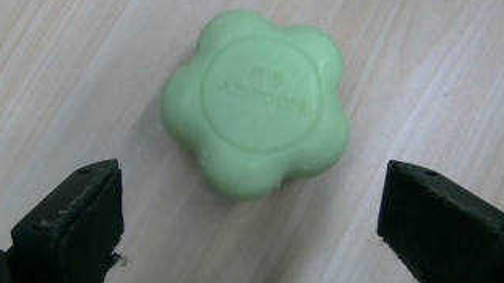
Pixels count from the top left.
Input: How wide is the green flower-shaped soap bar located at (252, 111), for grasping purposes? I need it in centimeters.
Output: Approximately 5.9cm
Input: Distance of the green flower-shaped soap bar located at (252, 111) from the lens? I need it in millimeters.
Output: Approximately 111mm
